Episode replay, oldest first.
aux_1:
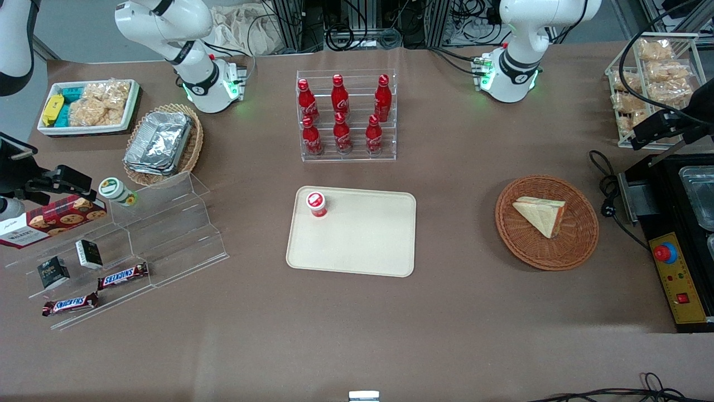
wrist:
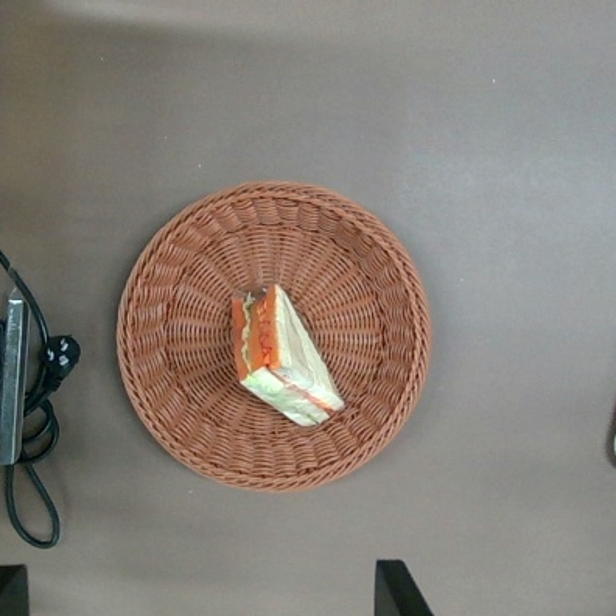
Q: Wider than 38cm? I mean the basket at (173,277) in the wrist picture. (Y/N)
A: N
